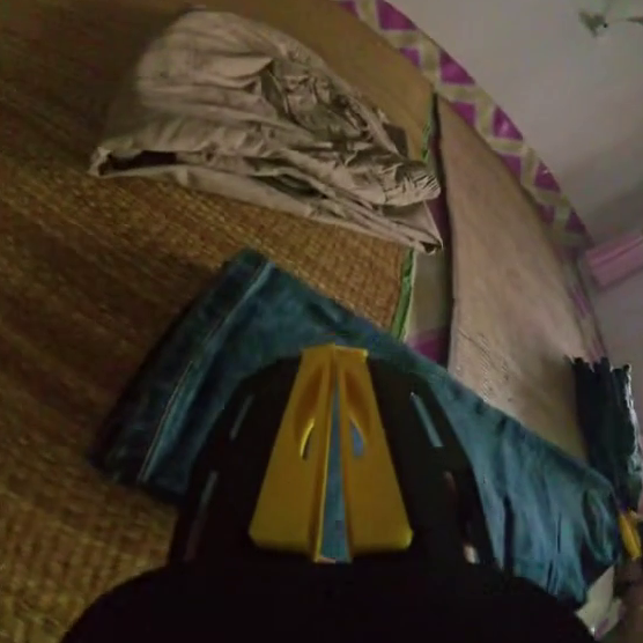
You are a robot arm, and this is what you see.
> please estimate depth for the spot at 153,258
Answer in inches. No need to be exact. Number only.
11
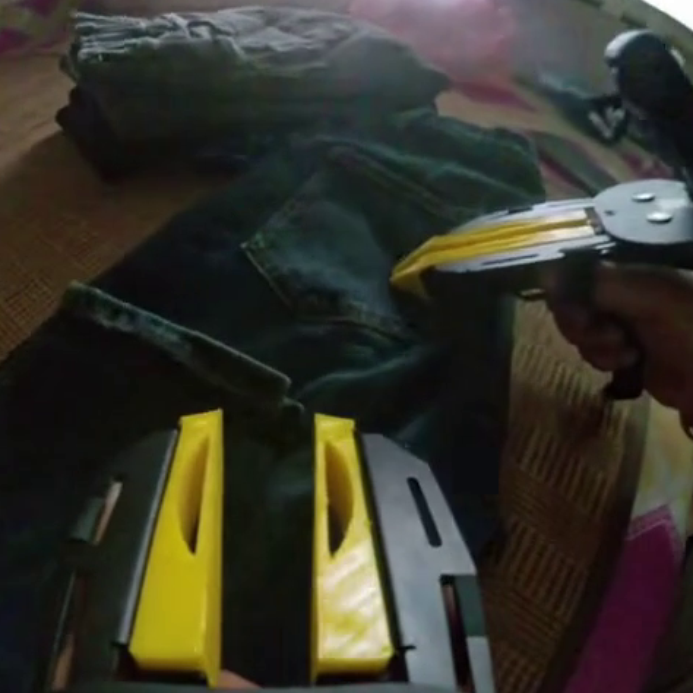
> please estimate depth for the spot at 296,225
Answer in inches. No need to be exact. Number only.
15
